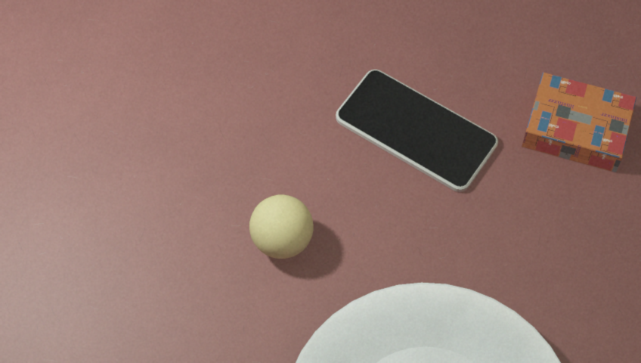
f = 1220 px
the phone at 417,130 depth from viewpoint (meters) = 1.15
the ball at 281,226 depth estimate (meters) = 1.05
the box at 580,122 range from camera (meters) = 1.13
